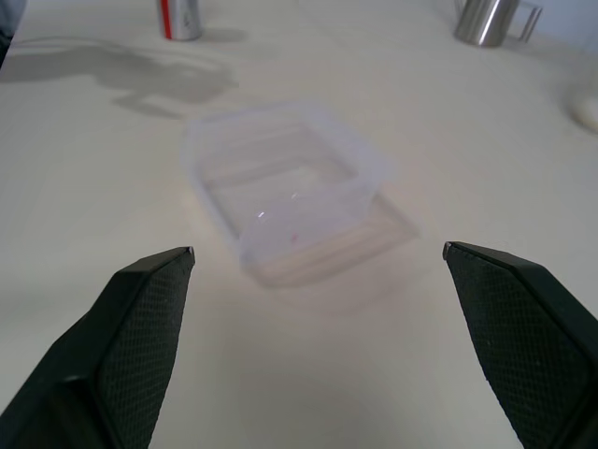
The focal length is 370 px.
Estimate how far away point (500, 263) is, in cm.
7.8
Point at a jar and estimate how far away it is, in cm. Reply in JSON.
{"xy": [179, 20], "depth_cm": 44.4}
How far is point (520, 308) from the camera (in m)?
0.070
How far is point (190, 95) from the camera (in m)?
0.359
